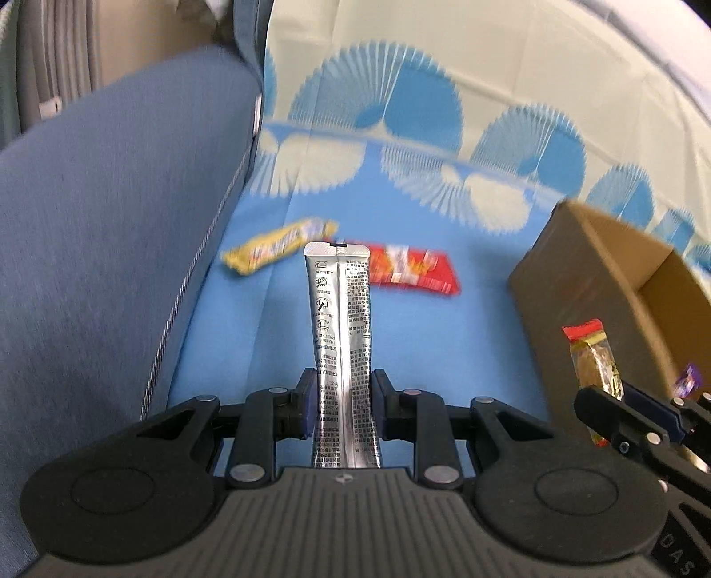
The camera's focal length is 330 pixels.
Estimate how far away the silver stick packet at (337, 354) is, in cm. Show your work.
True span ≈ 2.7 cm
Edge pixels: (314, 356), (371, 353)
Span in the image = √((371 − 314)² + (356 − 353)²) = 57 px
Depth = focal length × true span / span in the image = 330 × 2.7 / 57 = 15.6 cm
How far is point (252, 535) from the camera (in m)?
0.04
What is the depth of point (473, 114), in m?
0.45
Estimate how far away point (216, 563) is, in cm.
3.5
